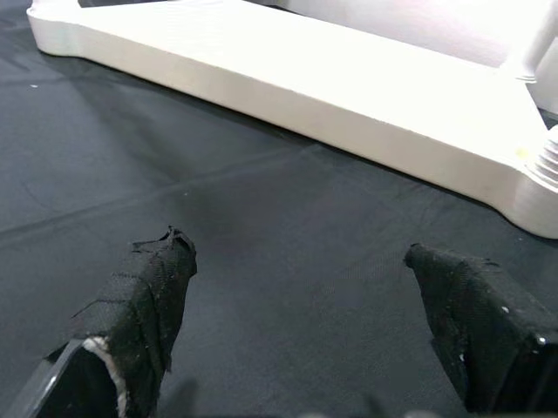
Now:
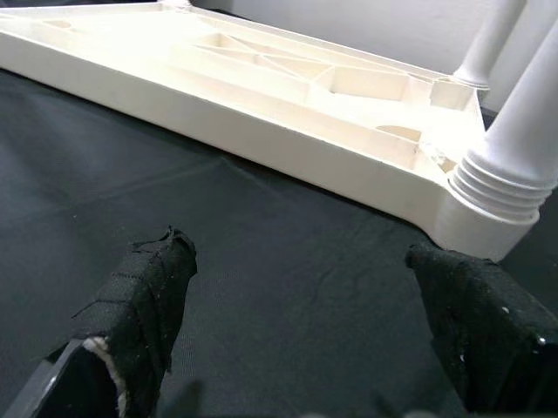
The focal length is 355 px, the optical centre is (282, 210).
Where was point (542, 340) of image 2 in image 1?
on the gripper
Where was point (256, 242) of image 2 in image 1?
[330, 236]
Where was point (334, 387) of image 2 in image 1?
[409, 370]
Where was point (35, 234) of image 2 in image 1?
[140, 217]
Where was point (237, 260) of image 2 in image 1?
[314, 251]
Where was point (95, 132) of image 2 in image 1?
[177, 126]
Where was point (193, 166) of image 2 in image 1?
[266, 162]
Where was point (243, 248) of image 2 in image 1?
[318, 240]
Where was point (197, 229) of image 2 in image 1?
[276, 220]
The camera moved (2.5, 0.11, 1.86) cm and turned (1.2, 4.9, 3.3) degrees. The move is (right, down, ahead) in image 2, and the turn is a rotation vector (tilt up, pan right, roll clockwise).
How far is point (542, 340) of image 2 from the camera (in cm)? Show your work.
Same point in image 1: it moves with the camera, so can't triangulate
Estimated depth ≈ 6.0 cm
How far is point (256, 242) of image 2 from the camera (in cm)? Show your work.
Same point in image 1: (330, 236)
Lens distortion: small
Corrected for the turn = (330, 236) rotated by (-1.2, -4.9, -3.3) degrees = (301, 241)
Shift in x = 301 - 256 = 45 px
Pixels from centre = 301 - 282 = 19 px
Depth = (focal length * move right - pixels from centre * move ahead) / shift = (355 * 2.5 - 19 * 1.86) / 45 = (887.5 - 35.34) / 45 = 852.16 / 45 = 18.9 cm
